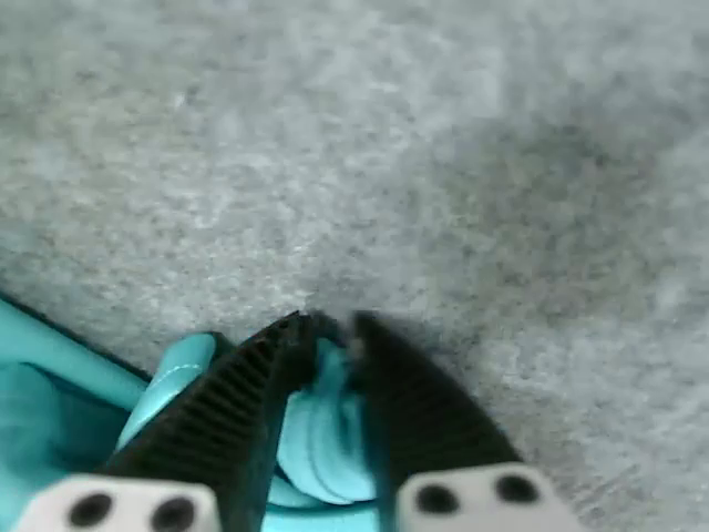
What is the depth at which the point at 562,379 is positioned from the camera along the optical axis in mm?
130

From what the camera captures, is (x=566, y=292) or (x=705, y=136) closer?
(x=705, y=136)

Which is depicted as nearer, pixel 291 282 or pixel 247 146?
pixel 247 146

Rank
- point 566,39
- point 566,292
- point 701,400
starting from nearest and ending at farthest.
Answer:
1. point 566,39
2. point 566,292
3. point 701,400

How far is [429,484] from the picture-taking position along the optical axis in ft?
0.251

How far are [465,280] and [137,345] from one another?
8.7cm

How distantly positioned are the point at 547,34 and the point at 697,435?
0.125 meters

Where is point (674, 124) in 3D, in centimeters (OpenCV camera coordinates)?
(5.5, -2.3, 8.5)

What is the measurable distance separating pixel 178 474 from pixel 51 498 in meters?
0.018

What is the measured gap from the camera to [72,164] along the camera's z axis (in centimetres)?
10.1

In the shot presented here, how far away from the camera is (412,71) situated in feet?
0.273

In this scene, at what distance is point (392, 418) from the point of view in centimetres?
9.3

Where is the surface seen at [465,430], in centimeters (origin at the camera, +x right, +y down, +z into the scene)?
(2.1, 3.1, 9.1)

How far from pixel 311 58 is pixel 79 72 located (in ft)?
0.137

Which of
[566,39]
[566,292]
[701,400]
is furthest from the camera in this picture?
[701,400]

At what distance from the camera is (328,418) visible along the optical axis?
4.52 inches

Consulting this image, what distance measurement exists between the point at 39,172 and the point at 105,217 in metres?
0.015

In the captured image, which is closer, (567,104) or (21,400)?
(567,104)

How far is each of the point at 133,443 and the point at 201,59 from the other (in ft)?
0.219

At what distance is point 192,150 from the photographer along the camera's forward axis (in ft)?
0.316

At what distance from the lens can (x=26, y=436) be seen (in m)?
0.117

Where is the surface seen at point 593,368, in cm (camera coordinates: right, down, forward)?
(6.1, 2.7, 12.6)

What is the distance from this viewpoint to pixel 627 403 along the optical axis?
13.4 cm
